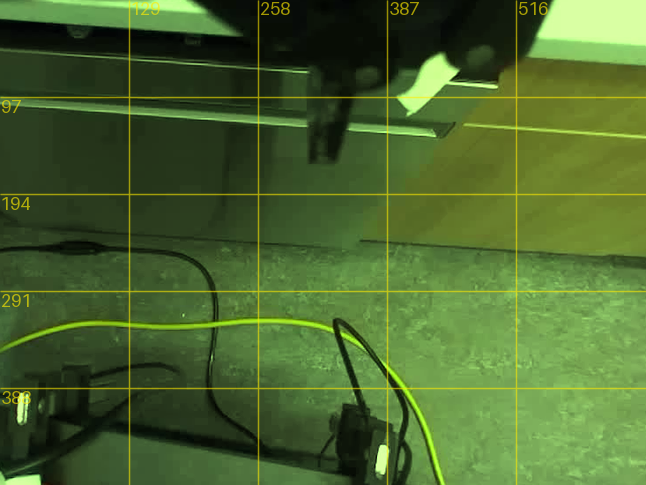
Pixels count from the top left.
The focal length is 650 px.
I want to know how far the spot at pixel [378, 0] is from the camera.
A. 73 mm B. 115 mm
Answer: B
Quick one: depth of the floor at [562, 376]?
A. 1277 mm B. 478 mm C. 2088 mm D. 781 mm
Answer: A
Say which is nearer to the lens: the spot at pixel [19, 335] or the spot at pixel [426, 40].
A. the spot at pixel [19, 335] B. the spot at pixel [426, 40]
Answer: B
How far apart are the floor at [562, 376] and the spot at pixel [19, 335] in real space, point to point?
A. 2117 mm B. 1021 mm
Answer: B
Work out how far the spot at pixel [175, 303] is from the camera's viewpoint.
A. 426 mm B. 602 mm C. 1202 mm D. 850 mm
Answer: C
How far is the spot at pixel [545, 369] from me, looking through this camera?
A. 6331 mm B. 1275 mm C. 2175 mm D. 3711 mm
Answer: B
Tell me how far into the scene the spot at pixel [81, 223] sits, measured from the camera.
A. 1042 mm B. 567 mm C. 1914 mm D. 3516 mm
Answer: A
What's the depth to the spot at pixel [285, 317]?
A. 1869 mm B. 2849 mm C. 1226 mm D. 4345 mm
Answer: C
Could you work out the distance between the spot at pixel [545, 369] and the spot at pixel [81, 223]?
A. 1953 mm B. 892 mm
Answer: B
